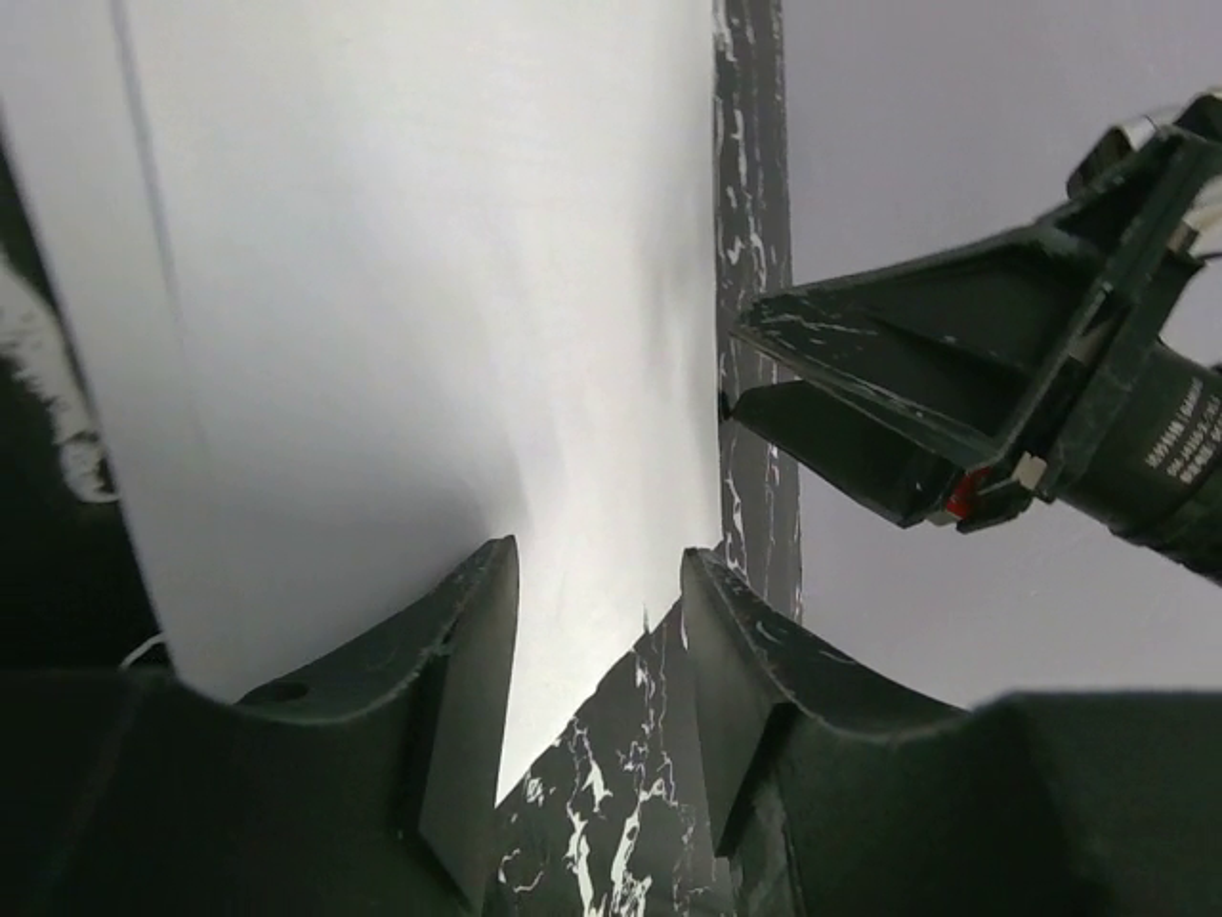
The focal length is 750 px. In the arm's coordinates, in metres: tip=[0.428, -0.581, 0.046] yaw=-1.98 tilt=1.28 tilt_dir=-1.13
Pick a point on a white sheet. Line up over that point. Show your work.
White sheet: pixel (409, 335)
Spot straight below the gripper: (510, 553)
Offset right in the image ≈ -0.034 m
Offset up in the image ≈ 0.042 m
Image right, in the arm's axes = (cos(yaw), sin(yaw)) = (cos(-1.98), sin(-1.98)) = (-0.398, -0.917)
Image up, in the arm's axes = (-sin(yaw), cos(yaw)) = (0.917, -0.398)
Move = offset right · image right + offset up · image up = -0.034 · (-0.398, -0.917) + 0.042 · (0.917, -0.398) = (0.052, 0.014) m
Target = tip + move = (0.428, -0.581) + (0.052, 0.014) = (0.480, -0.567) m
Distance to move = √(0.052² + 0.014²) = 0.054 m
Already lined up (within 0.02 m)? 0.054 ≥ 0.02, so no
